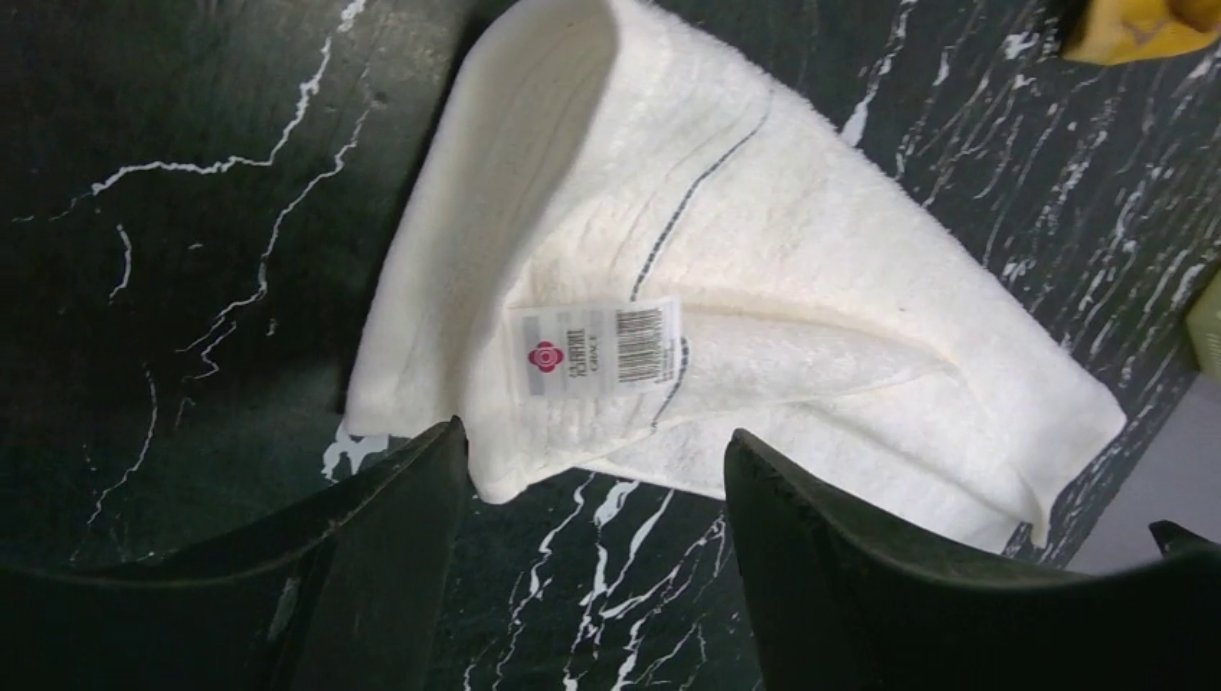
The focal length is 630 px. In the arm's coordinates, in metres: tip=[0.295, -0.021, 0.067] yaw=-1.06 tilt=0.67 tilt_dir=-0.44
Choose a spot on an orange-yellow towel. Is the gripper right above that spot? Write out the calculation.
Orange-yellow towel: at (1172, 32)
Going straight down, the gripper lands at: (523, 365)
Error right in the image ≈ 0.306 m
Error up in the image ≈ 0.078 m
Image right, in the arm's axes = (cos(yaw), sin(yaw)) = (cos(-1.06), sin(-1.06)) = (0.489, -0.872)
Image up, in the arm's axes = (-sin(yaw), cos(yaw)) = (0.872, 0.489)
Move = error right · image right + error up · image up = 0.306 · (0.489, -0.872) + 0.078 · (0.872, 0.489) = (0.218, -0.229) m
New position = tip + move = (0.295, -0.021) + (0.218, -0.229) = (0.513, -0.250) m
Distance to move = √(0.218² + (-0.229)²) = 0.316 m
Lined up (within 0.02 m)? 0.316 ≥ 0.02, so no
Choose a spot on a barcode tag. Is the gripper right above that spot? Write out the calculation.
Barcode tag: at (595, 351)
Going straight down, the gripper lands at: (523, 365)
Error right in the image ≈ 0.019 m
Error up in the image ≈ 0.002 m
Image right, in the arm's axes = (cos(yaw), sin(yaw)) = (cos(-1.06), sin(-1.06)) = (0.489, -0.872)
Image up, in the arm's axes = (-sin(yaw), cos(yaw)) = (0.872, 0.489)
Move = error right · image right + error up · image up = 0.019 · (0.489, -0.872) + 0.002 · (0.872, 0.489) = (0.011, -0.016) m
New position = tip + move = (0.295, -0.021) + (0.011, -0.016) = (0.306, -0.037) m
Distance to move = √(0.011² + (-0.016)²) = 0.019 m
Lined up (within 0.02 m)? 0.019 < 0.02, so yes
